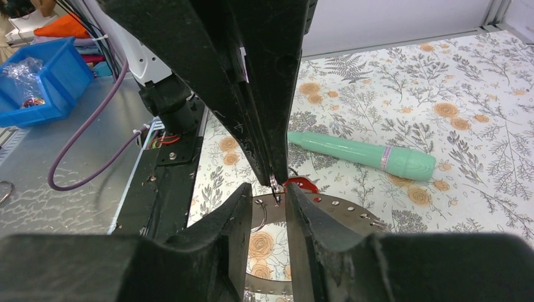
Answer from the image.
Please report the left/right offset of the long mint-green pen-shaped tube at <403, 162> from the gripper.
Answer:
Right: 19.2 centimetres.
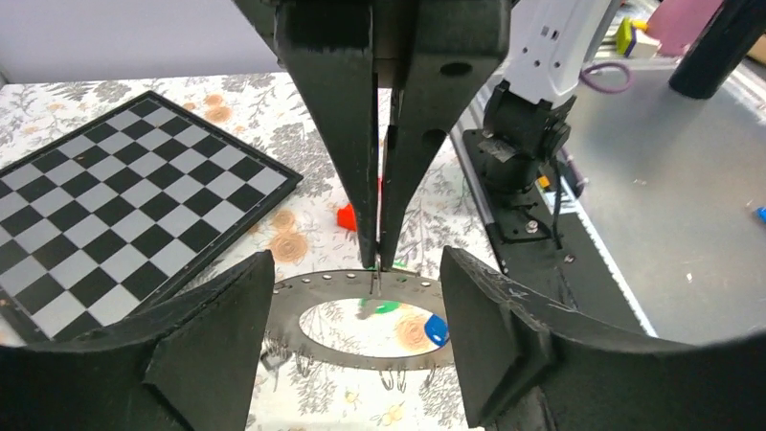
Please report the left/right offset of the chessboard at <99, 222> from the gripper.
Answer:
Left: 29.9 centimetres.
